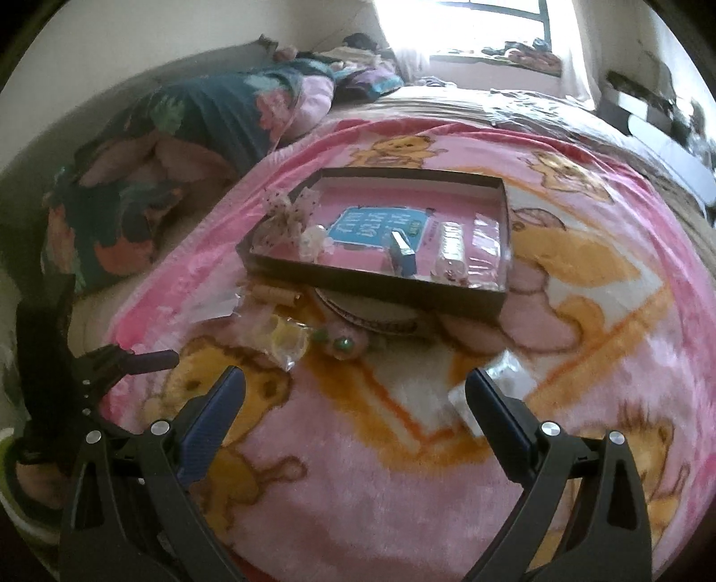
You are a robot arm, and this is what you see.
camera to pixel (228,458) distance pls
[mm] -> 173
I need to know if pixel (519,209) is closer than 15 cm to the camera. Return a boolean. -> False
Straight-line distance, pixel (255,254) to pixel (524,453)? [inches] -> 11.9
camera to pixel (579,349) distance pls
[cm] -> 18.3
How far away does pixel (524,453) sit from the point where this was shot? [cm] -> 6.2
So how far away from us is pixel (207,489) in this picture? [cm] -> 16.1
